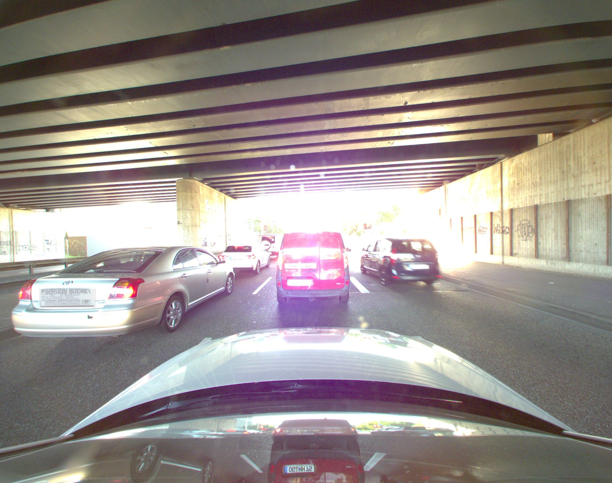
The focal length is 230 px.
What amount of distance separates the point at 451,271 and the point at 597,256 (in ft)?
12.4

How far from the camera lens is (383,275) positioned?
7.45 m

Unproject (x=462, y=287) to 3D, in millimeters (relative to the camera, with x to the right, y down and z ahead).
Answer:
(4676, 1447, 7022)

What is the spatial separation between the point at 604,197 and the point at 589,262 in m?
1.94

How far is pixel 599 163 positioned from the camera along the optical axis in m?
6.72

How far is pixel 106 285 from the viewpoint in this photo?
3.08 meters

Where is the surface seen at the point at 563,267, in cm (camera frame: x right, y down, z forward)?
(860, 91, 777)

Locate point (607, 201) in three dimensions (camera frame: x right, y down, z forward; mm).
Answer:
(8521, -1110, 6560)

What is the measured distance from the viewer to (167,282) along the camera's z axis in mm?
3750

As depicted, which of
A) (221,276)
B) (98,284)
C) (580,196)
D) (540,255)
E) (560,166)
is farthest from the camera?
(540,255)

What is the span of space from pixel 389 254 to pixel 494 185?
7.66 meters

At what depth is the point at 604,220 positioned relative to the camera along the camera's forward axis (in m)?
6.64

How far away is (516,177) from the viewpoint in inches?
372

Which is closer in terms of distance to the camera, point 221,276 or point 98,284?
point 98,284

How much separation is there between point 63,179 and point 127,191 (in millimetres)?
3231

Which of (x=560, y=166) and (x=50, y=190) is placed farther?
(x=50, y=190)

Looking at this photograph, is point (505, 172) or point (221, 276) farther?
point (505, 172)

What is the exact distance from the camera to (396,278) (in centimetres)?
668

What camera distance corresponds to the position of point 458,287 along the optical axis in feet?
23.0

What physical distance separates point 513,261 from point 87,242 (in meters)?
39.1

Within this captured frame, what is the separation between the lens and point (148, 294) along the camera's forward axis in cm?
333

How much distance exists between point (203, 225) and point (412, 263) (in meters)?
11.5

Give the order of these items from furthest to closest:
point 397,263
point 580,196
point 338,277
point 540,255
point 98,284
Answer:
point 540,255, point 580,196, point 397,263, point 338,277, point 98,284
